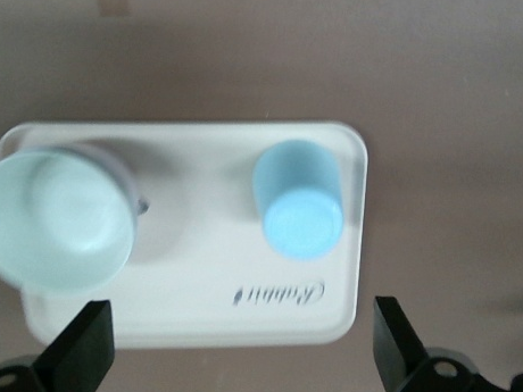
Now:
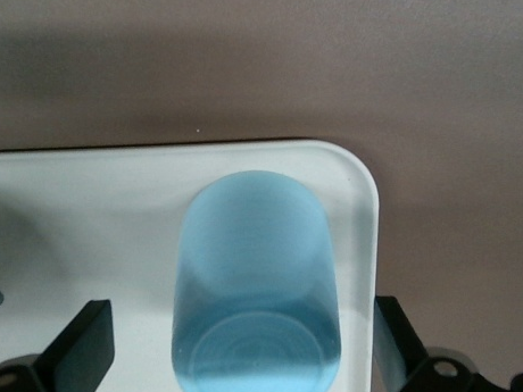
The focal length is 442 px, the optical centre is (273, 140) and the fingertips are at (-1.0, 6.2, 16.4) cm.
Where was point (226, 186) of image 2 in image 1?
[282, 147]
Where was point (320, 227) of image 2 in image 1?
[333, 169]
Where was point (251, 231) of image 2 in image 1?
[300, 167]
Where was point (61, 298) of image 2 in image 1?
[184, 208]
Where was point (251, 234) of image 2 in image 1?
[301, 168]
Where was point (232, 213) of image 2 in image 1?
[288, 159]
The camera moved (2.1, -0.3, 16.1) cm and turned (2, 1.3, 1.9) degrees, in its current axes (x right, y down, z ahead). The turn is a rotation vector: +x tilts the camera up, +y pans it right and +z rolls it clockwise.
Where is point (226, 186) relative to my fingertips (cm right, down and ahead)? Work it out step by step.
In image 1: (282, 147)
Lens distortion: small
Without the rotation = (282, 147) rotated by (-2, -1.3, -1.9) degrees = (272, 162)
Parallax in x = 272 − 226 = 46 px
Pixels from centre = 272 − 273 = -1 px
Depth = (focal length × move right − pixels from centre × move ahead) / parallax = (442 × 2.1 − (-1) × 16.1) / 46 = (928.2 − (-16.1)) / 46 = 944.3 / 46 = 20.5 cm
Right of the camera = (x − centre x) × depth / focal length = (226 − 273) × 20.5 / 442 = -2.2 cm
Down from the camera = (y − centre y) × depth / focal length = (186 − 140) × 20.5 / 442 = 2.1 cm
Offset = (right, down, depth) − fingertips = (-2.2, 2.1, 20.5) − (-1.0, 6.2, 16.4) = (-1.2, -4.1, 4.1) cm
Between the fingers? no
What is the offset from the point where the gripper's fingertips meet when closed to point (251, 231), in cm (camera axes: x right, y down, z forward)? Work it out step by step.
In image 1: (300, 167)
Lens distortion: small
Without the rotation = (300, 167) rotated by (-2, -1.3, -1.9) degrees = (291, 182)
Parallax in y = 182 − 231 = -49 px
Pixels from centre = 182 − 140 = 42 px
Depth = (focal length × move down − pixels from centre × move ahead) / parallax = (442 × (-0.3) − 42 × 16.1) / (-49) = (-132.6 − 676.2) / (-49) = -808.8 / (-49) = 16.5 cm
Right of the camera = (x − centre x) × depth / focal length = (251 − 273) × 16.5 / 442 = -0.8 cm
Down from the camera = (y − centre y) × depth / focal length = (231 − 140) × 16.5 / 442 = 3.4 cm
Offset = (right, down, depth) − fingertips = (-0.8, 3.4, 16.5) − (-1.0, 6.2, 16.4) = (0.2, -2.8, 0.1) cm
Between the fingers? no
